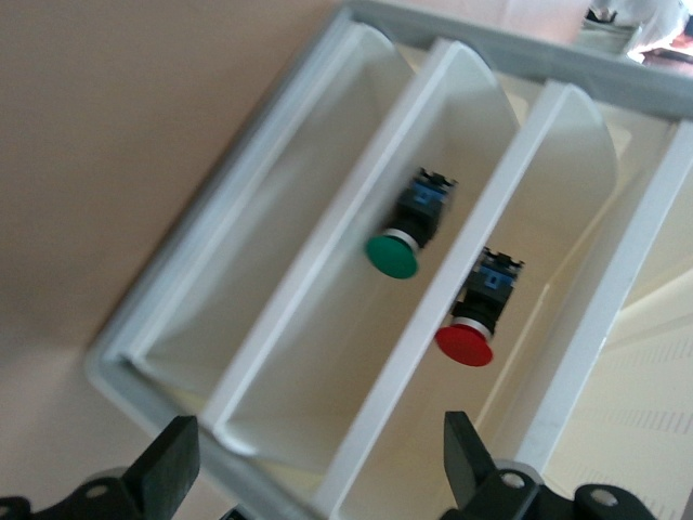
Find the green-capped button and give the pixel.
=> (406,228)
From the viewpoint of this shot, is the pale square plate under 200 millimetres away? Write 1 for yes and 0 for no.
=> can't see any pale square plate
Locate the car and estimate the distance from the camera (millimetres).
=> not in this picture
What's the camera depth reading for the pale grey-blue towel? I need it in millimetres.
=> not in view
